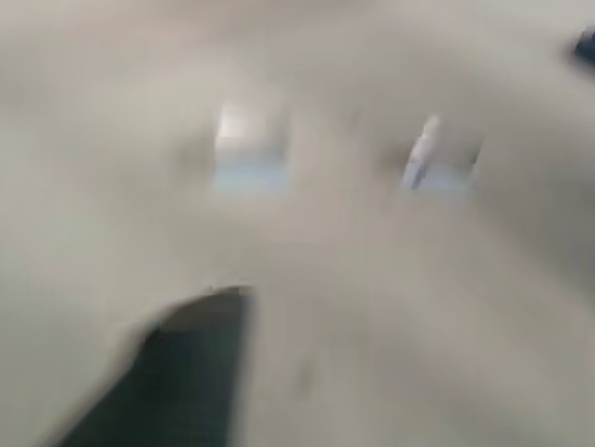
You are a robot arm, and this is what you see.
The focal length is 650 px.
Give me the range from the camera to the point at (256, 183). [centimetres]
27.4
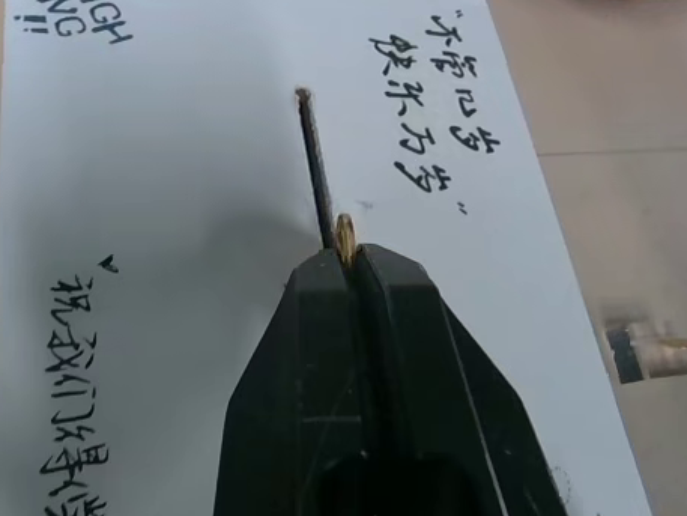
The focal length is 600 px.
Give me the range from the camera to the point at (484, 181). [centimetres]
14.1
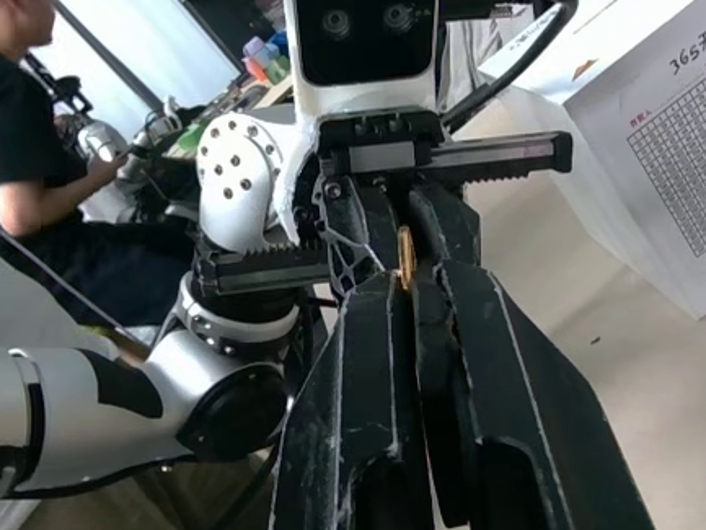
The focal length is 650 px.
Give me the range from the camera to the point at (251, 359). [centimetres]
37.8
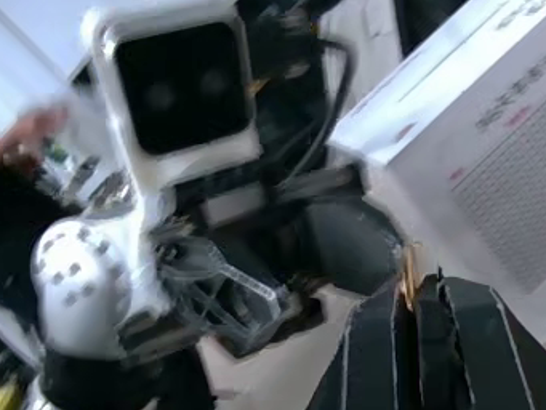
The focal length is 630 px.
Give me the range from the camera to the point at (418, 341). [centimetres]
7.6
